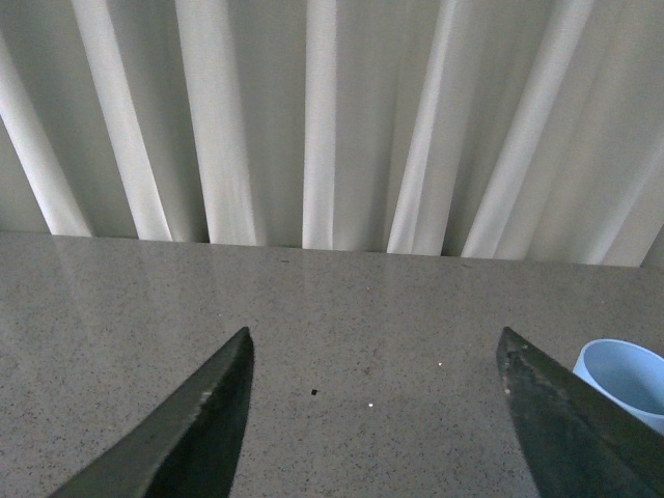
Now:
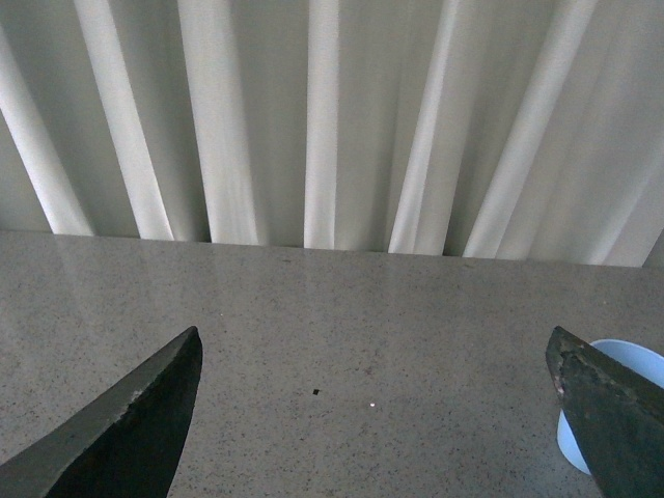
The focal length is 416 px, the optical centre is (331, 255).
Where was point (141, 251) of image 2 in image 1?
[139, 252]
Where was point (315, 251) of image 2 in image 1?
[314, 252]
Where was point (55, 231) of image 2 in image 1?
[53, 232]
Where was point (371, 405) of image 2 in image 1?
[370, 405]
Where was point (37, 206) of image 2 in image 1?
[36, 208]
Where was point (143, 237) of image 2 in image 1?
[142, 237]
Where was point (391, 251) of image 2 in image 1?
[390, 251]
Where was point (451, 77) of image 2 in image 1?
[449, 77]
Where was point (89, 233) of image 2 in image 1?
[87, 234]
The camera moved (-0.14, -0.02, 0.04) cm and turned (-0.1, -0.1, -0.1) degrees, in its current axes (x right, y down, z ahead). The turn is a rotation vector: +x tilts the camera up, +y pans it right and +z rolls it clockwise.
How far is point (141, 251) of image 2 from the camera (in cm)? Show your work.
Match in image 1: (139, 252)
Lens distortion: small
Corrected for the turn = (139, 252) rotated by (0.1, 0.1, 0.1) degrees = (140, 251)
Parallax in x = 140 - 141 = -1 px, too small to triangulate
Depth by eye ≈ 65.1 cm
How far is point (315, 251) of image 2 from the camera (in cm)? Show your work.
Match in image 1: (314, 252)
Lens distortion: small
Corrected for the turn = (314, 252) rotated by (0.1, 0.1, 0.1) degrees = (315, 251)
Parallax in x = 315 - 315 = 0 px, too small to triangulate
Depth by eye ≈ 66.0 cm
